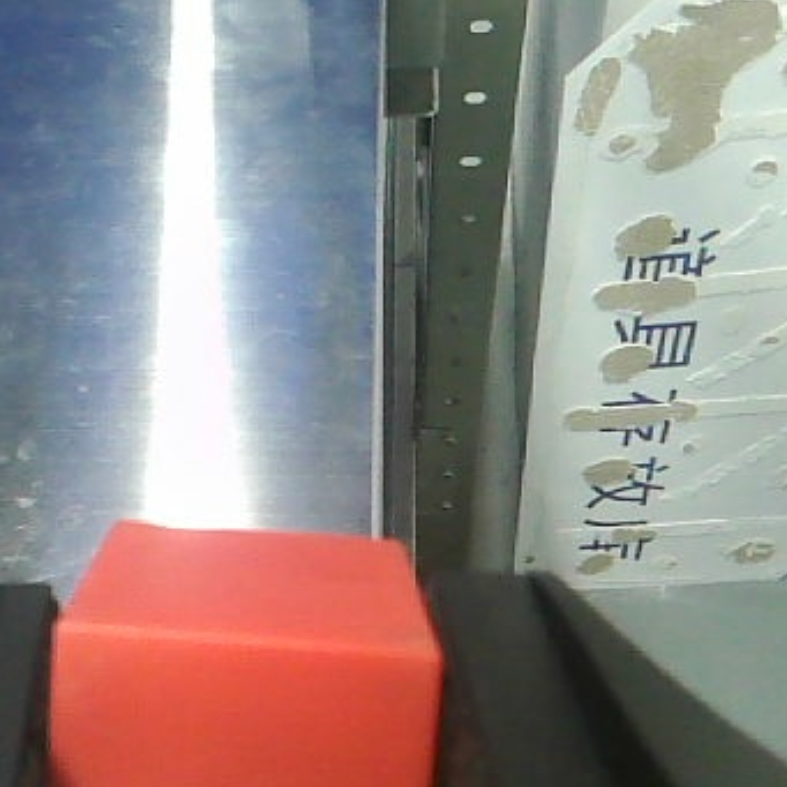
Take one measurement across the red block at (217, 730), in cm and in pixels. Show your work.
Physical span ~ 3.3 cm
Edges: (51, 730), (437, 730)
Span in pixels = 437 - 51 = 386 px
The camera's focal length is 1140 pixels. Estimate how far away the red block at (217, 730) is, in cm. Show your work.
Depth = focal length * physical span / span in pixels = 1140 * 3.3 / 386 = 9.7 cm
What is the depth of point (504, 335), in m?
1.06
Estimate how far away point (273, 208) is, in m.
0.39
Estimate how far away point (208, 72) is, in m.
0.44
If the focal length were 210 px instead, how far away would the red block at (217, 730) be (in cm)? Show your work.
Depth = focal length * physical span / span in pixels = 210 * 3.3 / 386 = 1.8 cm
